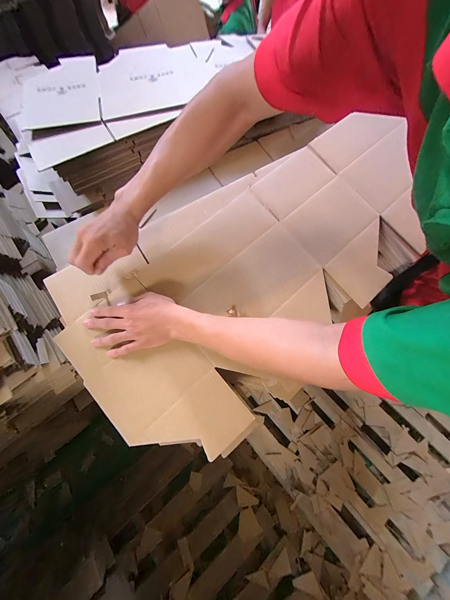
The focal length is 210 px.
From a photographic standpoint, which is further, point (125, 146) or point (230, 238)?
point (125, 146)

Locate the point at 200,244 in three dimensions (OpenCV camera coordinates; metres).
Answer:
(-0.051, -0.115, 0.427)

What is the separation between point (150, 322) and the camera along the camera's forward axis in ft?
1.160

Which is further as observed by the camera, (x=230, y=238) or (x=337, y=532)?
(x=337, y=532)

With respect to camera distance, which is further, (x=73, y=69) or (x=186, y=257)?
(x=73, y=69)

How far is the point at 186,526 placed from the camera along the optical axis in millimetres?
958

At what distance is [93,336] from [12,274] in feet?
1.589

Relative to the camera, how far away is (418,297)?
47.3 centimetres

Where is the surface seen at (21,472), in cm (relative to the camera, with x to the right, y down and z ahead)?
(-93.0, 78.8, 94.4)

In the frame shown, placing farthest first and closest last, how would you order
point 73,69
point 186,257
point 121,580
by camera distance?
1. point 121,580
2. point 73,69
3. point 186,257

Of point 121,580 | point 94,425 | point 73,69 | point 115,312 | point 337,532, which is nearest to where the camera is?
point 115,312

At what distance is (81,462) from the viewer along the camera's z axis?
3.765 ft

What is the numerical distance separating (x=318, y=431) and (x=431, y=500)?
0.559m

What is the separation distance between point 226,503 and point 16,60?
105.49 inches

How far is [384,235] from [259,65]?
43.2 centimetres

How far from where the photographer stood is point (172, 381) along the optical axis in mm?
381

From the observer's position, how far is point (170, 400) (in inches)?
14.65

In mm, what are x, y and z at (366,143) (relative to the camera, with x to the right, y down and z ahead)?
(350, -386, 511)

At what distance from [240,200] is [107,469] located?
5.090ft

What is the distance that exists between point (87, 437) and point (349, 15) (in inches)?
69.16

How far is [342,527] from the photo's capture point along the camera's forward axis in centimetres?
98.6

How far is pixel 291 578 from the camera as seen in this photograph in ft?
3.056

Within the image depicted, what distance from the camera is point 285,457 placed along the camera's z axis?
41.26 inches
